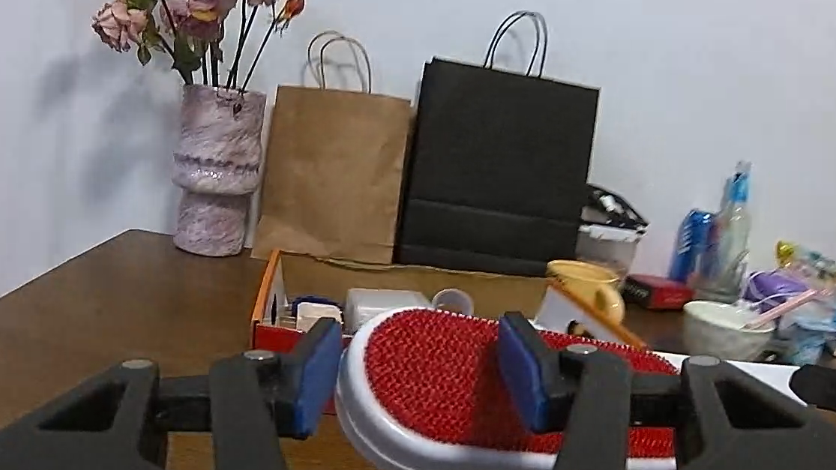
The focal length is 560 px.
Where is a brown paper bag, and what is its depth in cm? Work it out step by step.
Location: (336, 146)
Edge pixels: (268, 141), (404, 160)
Size in the image = sqrt((404 - 268)^2 + (160 - 141)^2) = 137 px
Physical size: about 20.8 cm
Distance = focal length * physical size / size in the image = 560 * 20.8 / 137 = 85.0 cm
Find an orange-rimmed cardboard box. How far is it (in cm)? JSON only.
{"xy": [552, 301], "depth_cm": 63.3}
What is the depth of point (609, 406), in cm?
8.1
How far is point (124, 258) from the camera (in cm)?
66.9
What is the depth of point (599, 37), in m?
0.87
